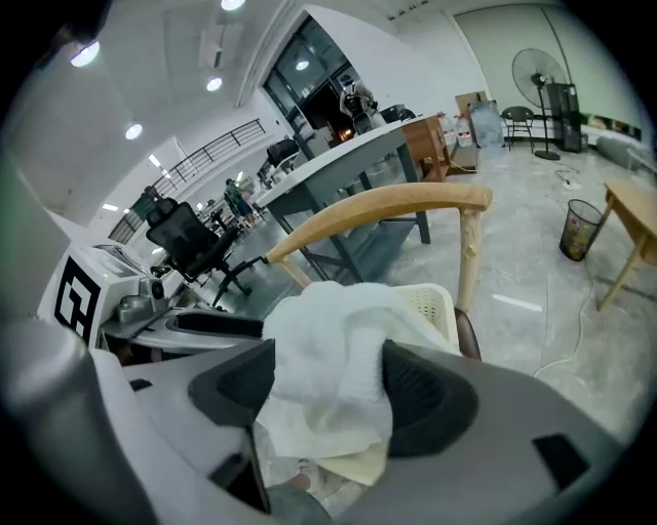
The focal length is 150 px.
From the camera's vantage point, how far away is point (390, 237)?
958 mm

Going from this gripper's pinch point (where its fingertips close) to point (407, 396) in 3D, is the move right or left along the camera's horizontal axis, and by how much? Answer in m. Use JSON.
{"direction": "right", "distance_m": 0.047}

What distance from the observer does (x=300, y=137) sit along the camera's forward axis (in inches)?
24.45

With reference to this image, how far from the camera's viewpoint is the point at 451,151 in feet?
5.130

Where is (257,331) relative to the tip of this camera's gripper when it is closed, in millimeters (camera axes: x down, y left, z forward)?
(22, 73, 53)

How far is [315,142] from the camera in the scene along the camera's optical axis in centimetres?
132.4

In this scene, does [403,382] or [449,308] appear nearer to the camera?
[403,382]

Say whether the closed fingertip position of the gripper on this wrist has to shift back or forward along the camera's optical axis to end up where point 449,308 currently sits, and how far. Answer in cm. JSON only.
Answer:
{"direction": "forward", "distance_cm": 6.1}

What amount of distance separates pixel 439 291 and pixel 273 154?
2725 mm

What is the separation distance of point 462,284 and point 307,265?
3.016ft

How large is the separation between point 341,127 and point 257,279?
16.688ft

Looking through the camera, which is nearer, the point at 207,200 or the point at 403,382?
the point at 403,382

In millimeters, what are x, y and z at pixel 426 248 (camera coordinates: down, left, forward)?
(-120, -673, 949)

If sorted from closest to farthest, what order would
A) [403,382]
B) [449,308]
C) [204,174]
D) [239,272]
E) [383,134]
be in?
[403,382] → [449,308] → [383,134] → [239,272] → [204,174]

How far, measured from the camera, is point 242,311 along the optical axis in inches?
39.70

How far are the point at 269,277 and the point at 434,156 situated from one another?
180.9 centimetres

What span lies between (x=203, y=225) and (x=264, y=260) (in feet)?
2.358

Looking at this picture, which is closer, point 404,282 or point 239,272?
point 404,282

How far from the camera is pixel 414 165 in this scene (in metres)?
0.675

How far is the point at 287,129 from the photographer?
4428mm

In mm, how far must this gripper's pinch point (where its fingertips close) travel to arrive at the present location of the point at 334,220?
218

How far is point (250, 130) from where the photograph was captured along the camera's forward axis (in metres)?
4.447

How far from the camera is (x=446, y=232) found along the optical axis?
950 mm

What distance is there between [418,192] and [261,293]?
3.655 feet

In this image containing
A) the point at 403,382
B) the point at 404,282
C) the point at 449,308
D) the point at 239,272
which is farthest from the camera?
the point at 239,272

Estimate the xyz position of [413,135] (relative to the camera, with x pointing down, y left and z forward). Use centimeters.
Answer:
(-118.9, -77.7, 105.4)

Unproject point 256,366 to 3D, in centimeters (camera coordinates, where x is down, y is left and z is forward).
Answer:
(5.0, 3.6, 6.5)
